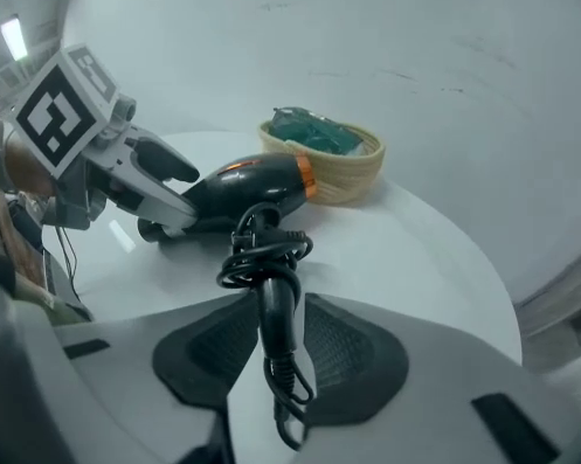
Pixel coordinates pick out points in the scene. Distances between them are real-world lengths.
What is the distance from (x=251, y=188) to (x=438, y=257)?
0.25 meters

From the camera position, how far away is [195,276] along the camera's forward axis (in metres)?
0.19

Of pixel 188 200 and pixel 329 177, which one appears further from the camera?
pixel 329 177

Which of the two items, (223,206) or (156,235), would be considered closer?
(223,206)

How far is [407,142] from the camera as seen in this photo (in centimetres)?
29.9

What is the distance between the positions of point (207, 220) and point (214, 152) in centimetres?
31.7

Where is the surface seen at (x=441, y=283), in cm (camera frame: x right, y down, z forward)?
(18.2, 6.6, 17.7)

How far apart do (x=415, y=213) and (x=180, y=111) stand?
81.1 cm

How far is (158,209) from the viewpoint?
13.3 centimetres

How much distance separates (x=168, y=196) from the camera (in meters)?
0.14

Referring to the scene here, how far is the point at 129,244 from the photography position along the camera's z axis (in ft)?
0.70

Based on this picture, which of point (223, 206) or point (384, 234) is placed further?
point (384, 234)

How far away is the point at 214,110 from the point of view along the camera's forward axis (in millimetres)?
456

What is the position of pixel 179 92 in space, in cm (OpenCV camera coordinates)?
(-40.4, -49.5, 45.6)

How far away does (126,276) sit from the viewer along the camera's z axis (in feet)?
0.60

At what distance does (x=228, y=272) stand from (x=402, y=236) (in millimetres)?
223

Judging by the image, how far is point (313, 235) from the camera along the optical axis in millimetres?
230

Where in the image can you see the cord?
[272,267]
